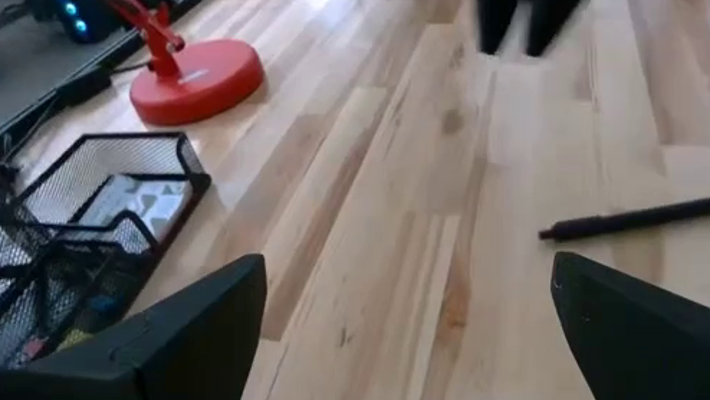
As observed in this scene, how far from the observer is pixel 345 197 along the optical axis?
36.2 cm

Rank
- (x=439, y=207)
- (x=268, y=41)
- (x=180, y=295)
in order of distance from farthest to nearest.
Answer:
(x=268, y=41), (x=439, y=207), (x=180, y=295)

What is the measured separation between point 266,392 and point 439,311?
0.352ft

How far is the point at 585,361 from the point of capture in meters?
0.09

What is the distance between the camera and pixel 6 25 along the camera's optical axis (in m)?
3.54

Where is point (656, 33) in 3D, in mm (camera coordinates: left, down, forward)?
(-300, -166, 445)

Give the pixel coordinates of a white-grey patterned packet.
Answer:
(128, 199)

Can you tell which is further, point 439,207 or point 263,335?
point 439,207

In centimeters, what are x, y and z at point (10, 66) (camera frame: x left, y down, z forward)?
(235.8, -91.3, 325.6)

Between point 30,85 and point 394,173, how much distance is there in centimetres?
338.7

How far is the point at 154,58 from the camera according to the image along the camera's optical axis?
1.692ft

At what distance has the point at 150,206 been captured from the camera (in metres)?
0.38

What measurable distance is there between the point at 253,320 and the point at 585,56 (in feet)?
1.48

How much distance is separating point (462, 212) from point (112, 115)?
42.9 cm

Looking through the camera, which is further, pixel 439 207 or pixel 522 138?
pixel 522 138

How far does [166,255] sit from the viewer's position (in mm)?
355

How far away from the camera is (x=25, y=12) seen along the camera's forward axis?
3.47 m

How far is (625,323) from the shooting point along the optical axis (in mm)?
77
